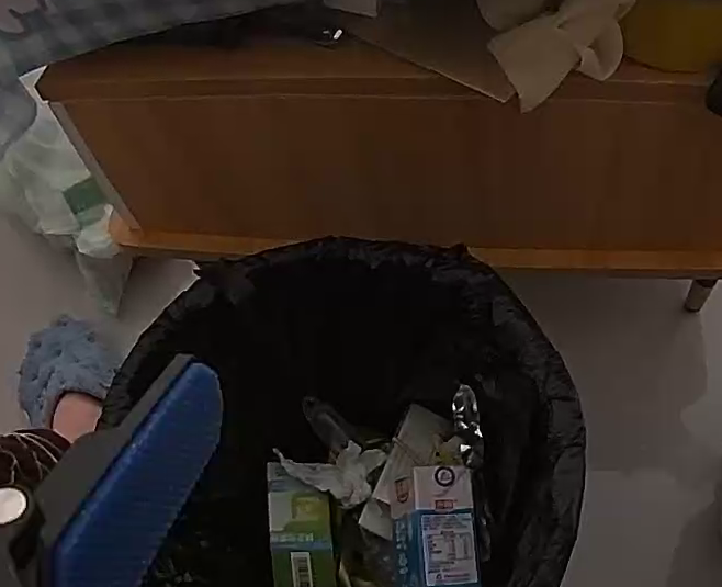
- From where this photo was taken, how far away is pixel (554, 496), in mm? Return JSON.
- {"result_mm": 325}
- Compute the depth of pixel (153, 216) in camera coordinates. (Unit: mm) Return JSON.
- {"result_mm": 565}
- Find the distance between pixel (362, 121) and the camera. (Unit: mm) Return JSON.
- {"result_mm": 417}
